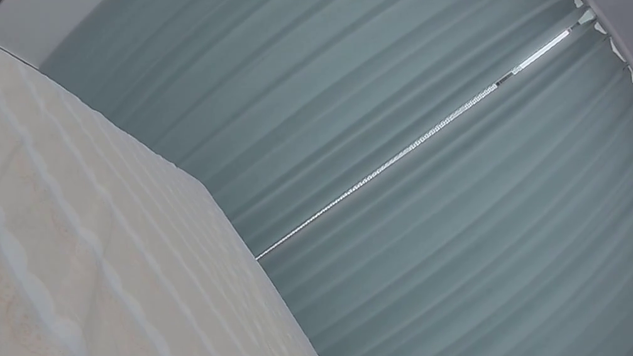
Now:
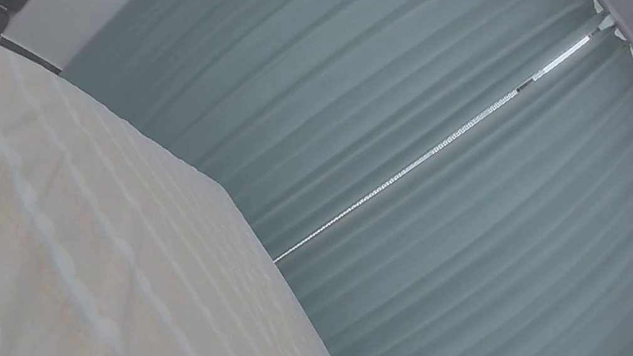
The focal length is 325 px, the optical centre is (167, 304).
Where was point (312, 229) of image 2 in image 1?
[294, 226]
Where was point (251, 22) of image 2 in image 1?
[229, 19]
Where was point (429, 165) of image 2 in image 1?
[410, 159]
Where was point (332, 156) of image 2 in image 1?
[313, 152]
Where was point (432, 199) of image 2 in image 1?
[414, 193]
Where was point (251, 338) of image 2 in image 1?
[236, 338]
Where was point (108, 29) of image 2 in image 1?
[85, 29]
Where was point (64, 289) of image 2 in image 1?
[11, 284]
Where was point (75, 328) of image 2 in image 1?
[23, 330]
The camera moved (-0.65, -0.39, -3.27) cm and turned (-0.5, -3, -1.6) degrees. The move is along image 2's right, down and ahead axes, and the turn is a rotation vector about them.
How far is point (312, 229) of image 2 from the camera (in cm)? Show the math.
In image 1: (294, 226)
Lens distortion: too large to triangulate
Depth ~ 132.7 cm
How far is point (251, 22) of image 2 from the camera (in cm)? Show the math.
In image 1: (229, 19)
Lens distortion: too large to triangulate
Depth ~ 130.0 cm
